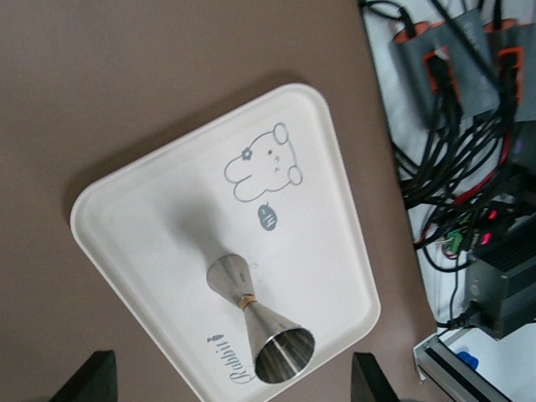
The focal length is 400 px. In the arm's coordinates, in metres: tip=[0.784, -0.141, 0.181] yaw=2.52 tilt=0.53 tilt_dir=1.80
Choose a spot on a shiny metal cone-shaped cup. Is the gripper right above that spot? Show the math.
Shiny metal cone-shaped cup: pixel (281, 344)
Spot straight below the gripper: (152, 218)
Offset right in the image ≈ 0.059 m
Offset up in the image ≈ -0.061 m
Image right, in the arm's axes = (cos(yaw), sin(yaw)) = (cos(2.52), sin(2.52)) = (-0.813, 0.582)
Image up, in the arm's axes = (-sin(yaw), cos(yaw)) = (-0.582, -0.813)
Move = offset right × image right + offset up × image up = 0.059 × (-0.813, 0.582) + (-0.061) × (-0.582, -0.813) = (-0.012, 0.084) m
Target = tip + move = (0.784, -0.141) + (-0.012, 0.084) = (0.772, -0.057) m
Length of the move = √((-0.012)² + 0.084²) = 0.085 m
Lined up (within 0.02 m)? 0.085 ≥ 0.02, so no
